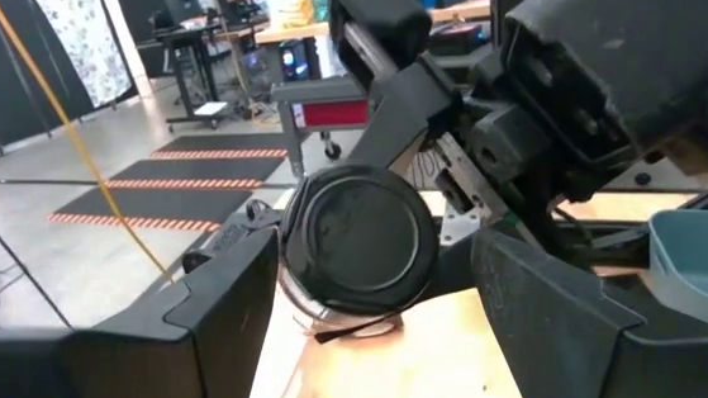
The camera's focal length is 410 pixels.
Give the sideways, vertical and forward/back distances from the fingertips to the round black cap located at 356,240. Answer: Left by 0.5 cm, up by 0.5 cm, back by 0.3 cm.
